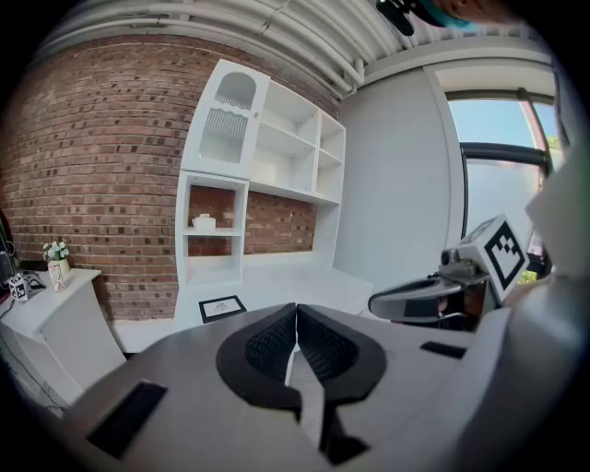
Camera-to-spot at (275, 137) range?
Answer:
The spot at (275, 137) lies at roughly 0.744 meters from the camera.
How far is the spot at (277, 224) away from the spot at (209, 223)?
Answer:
A straight line from the spot at (277, 224) to the spot at (209, 223) would be 0.553 meters long.
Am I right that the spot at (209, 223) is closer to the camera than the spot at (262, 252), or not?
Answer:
Yep
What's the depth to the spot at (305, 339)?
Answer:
As far as I can tell, the spot at (305, 339) is 0.088 meters from the camera.
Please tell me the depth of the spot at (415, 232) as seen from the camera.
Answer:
The depth of the spot at (415, 232) is 0.916 meters.
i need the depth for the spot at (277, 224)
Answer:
Measured from the camera, the spot at (277, 224) is 1.113 meters away.
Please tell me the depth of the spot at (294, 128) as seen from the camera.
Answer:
The distance between the lens and the spot at (294, 128) is 0.968 meters.
